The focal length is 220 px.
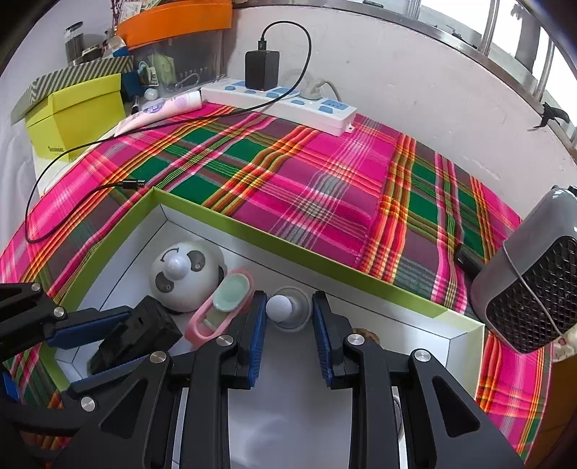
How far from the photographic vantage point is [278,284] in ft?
0.45

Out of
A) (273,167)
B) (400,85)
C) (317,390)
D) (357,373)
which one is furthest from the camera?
(400,85)

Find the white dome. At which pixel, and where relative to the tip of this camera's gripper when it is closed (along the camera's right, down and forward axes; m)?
[185, 276], offset (-0.057, -0.018, -0.016)

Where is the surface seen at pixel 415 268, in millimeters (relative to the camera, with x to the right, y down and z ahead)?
(101, 21, 152)

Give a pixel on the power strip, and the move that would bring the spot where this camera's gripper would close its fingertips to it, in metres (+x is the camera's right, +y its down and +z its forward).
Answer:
(281, 102), offset (-0.008, -0.225, 0.130)

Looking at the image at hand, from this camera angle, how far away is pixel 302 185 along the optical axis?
0.632 feet

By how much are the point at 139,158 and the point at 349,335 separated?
0.27 m

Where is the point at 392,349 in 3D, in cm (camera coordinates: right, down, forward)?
(6.6, 6.7, 11.6)

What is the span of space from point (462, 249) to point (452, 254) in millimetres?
13

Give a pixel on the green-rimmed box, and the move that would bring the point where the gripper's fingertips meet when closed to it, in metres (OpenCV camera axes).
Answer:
(252, 231), offset (-0.020, -0.042, -0.011)

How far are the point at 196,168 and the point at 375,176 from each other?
0.18m

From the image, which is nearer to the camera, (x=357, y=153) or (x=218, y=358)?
(x=218, y=358)

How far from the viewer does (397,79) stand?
0.28 meters

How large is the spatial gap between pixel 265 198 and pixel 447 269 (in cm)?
16.7

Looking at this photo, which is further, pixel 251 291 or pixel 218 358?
pixel 251 291

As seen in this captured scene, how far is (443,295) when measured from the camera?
0.462 ft

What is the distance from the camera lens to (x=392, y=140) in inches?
10.99

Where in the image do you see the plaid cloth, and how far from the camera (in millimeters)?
(317,188), 192 millimeters

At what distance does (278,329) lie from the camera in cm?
12.1

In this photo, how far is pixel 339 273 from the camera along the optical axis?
0.373ft

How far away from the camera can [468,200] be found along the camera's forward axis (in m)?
0.23
